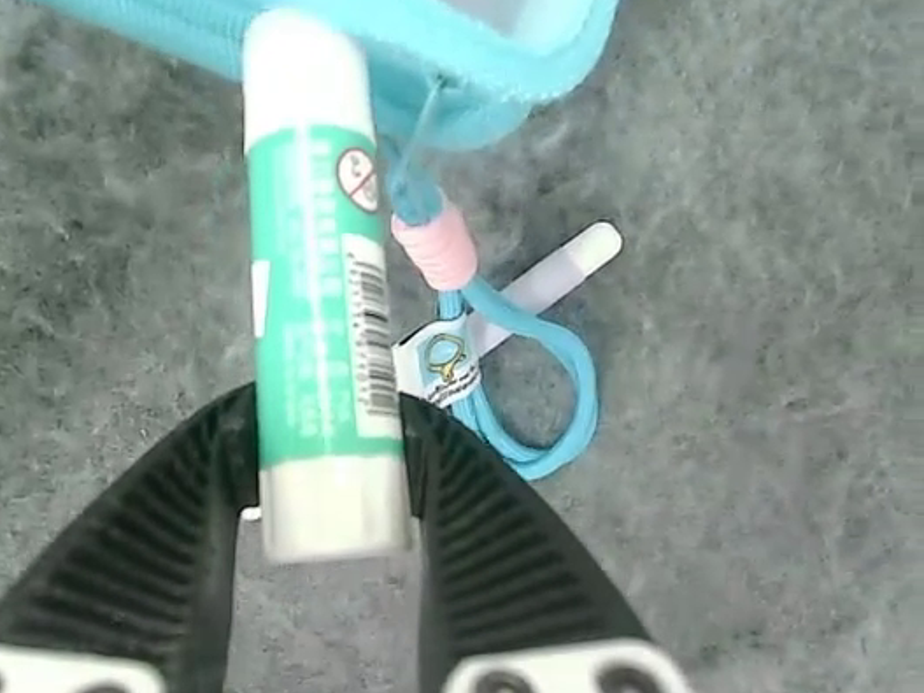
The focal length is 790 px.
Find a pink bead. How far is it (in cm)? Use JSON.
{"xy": [439, 246], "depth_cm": 20.2}
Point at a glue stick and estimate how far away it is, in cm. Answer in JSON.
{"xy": [330, 425], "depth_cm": 11.2}
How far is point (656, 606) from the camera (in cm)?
27.0
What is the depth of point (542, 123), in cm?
22.8
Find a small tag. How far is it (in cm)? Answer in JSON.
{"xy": [435, 358], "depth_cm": 24.0}
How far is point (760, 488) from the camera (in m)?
0.26
